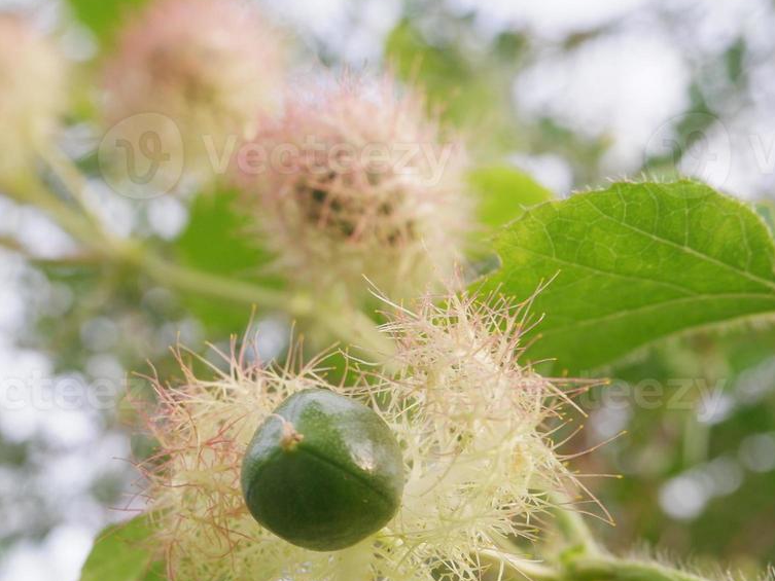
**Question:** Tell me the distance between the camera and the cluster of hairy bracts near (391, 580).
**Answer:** 115 millimeters.

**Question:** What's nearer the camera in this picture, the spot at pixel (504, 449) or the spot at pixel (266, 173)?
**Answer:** The spot at pixel (504, 449).

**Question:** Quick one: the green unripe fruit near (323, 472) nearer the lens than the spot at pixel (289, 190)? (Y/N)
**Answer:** Y.

